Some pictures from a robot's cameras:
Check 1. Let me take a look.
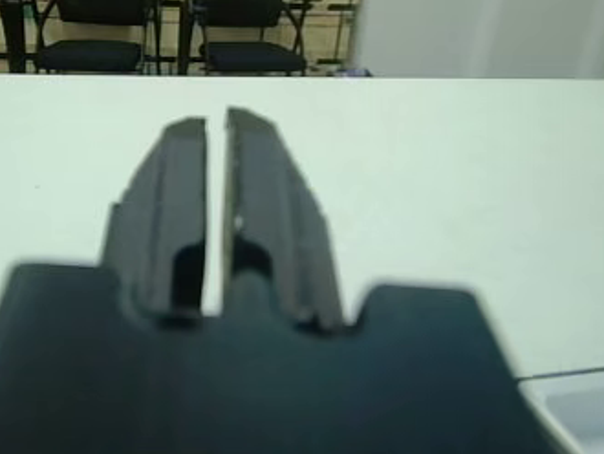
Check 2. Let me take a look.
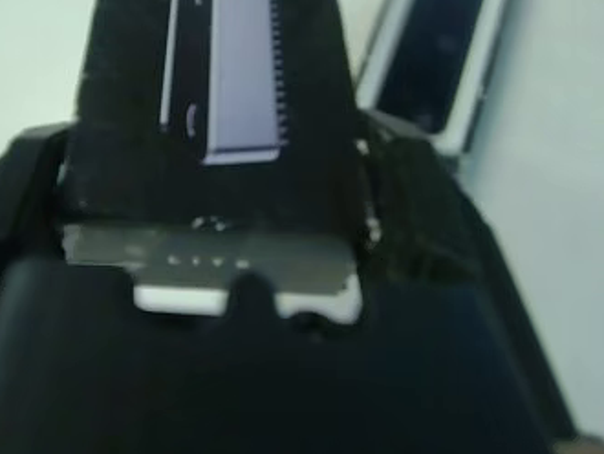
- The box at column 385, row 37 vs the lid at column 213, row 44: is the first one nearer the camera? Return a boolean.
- False
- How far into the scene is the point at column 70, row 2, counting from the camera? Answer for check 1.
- The camera is 247.3 centimetres from the point at column 70, row 2.
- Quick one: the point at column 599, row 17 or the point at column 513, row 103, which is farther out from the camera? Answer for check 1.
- The point at column 599, row 17 sits farther back.
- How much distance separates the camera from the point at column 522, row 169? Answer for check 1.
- Looks like 47.8 centimetres.
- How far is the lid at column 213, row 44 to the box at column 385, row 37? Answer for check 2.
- That's roughly 15.6 centimetres.
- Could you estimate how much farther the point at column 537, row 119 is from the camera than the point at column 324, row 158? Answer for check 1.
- Around 14.8 centimetres deeper.
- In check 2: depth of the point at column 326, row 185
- 9.7 centimetres.
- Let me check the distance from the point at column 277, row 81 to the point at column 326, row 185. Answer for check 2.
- ~2.5 centimetres
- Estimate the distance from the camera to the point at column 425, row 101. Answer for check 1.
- Around 65.2 centimetres.
